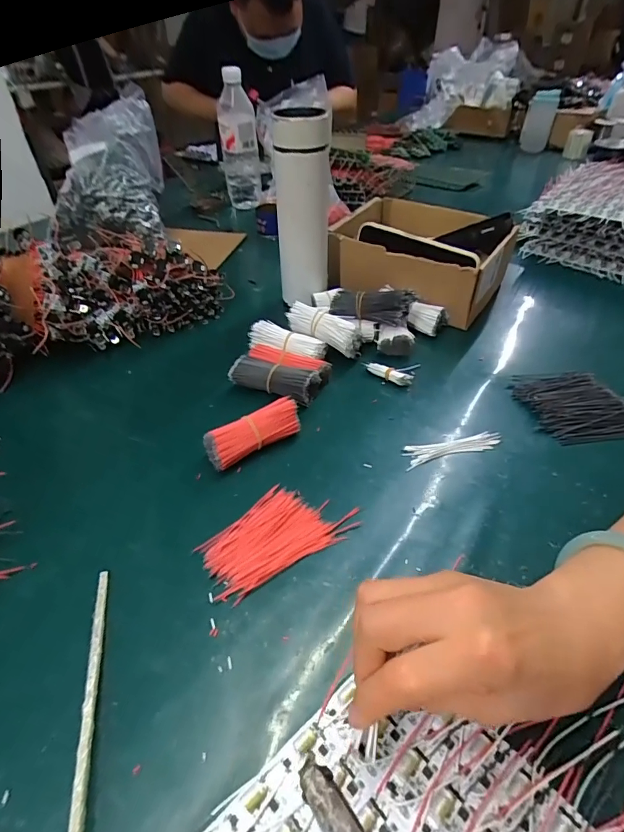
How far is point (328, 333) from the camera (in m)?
0.502
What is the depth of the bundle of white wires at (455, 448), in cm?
41.7
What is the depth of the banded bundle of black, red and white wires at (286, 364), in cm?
49.4
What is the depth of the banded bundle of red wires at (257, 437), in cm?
41.0
